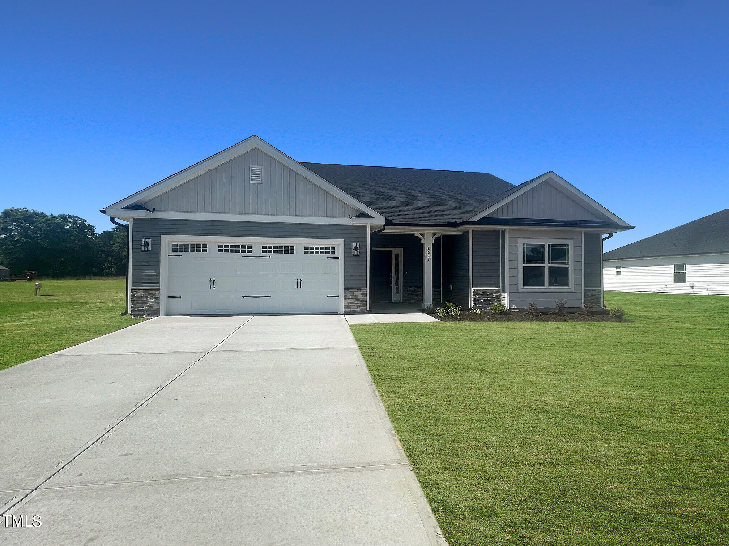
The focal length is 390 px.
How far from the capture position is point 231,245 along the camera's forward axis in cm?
1252

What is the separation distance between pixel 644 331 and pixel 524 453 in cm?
870

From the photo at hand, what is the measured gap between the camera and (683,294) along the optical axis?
25.0 metres

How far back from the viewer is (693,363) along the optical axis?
20.5 ft

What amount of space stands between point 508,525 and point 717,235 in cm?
3123

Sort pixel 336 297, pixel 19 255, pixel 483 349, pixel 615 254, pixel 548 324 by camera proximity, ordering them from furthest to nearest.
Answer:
pixel 19 255, pixel 615 254, pixel 336 297, pixel 548 324, pixel 483 349

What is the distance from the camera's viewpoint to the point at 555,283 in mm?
13719

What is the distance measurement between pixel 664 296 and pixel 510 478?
27711 millimetres

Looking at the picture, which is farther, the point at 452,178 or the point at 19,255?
the point at 19,255

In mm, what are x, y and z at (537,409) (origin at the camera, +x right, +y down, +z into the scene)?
(1811, 1429, 4074)

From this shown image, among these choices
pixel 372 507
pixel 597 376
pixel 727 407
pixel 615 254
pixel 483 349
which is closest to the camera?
pixel 372 507

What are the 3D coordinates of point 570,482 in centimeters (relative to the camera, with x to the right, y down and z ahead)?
(140, 142, 264)

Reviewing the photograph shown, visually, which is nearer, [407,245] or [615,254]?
[407,245]

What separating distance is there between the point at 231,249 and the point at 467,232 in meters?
8.05

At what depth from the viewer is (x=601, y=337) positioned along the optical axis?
8.74m

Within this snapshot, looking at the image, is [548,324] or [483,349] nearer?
[483,349]

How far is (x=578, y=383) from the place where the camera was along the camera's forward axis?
5.04 metres

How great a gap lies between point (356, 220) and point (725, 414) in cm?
1017

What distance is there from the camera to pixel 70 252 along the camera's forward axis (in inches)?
2282

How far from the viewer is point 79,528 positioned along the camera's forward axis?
2.21m

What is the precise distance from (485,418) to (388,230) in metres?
10.4

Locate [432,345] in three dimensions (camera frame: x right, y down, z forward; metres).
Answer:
(1.34, 1.44, 7.71)

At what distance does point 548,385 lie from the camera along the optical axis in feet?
16.3
